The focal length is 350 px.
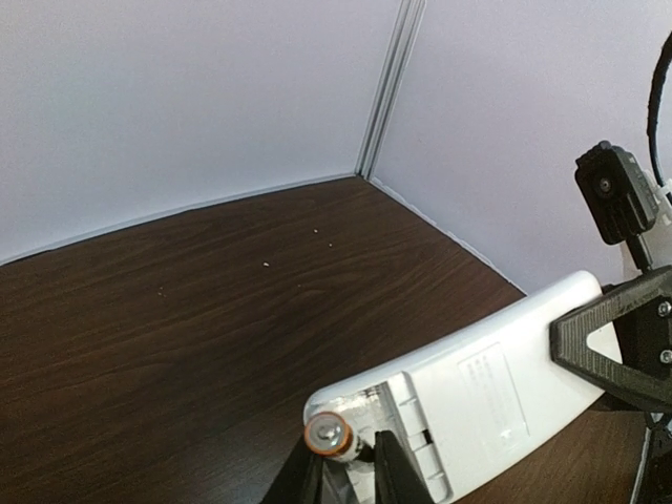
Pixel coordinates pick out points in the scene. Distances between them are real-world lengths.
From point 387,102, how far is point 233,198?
0.377 meters

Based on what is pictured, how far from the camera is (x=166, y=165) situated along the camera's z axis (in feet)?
1.508

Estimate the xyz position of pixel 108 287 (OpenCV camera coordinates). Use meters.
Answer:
(-0.274, 0.028, 0.346)

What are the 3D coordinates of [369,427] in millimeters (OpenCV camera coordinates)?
(7, 51, 100)

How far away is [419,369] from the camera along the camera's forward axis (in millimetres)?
102

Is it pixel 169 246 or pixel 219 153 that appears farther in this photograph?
pixel 219 153

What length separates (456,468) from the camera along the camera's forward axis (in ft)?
0.313

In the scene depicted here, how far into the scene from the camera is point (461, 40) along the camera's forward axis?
1.771 feet

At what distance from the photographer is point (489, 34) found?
0.498 meters

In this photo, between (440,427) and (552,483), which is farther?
(552,483)

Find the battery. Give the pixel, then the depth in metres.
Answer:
[329,432], 0.074 metres

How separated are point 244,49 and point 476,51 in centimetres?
40.1

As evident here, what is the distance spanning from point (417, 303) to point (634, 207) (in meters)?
0.327

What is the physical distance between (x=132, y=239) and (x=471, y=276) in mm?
505

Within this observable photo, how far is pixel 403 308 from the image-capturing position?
0.441m

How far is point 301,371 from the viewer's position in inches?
13.14

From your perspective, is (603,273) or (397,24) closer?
(603,273)

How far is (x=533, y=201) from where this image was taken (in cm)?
54.0
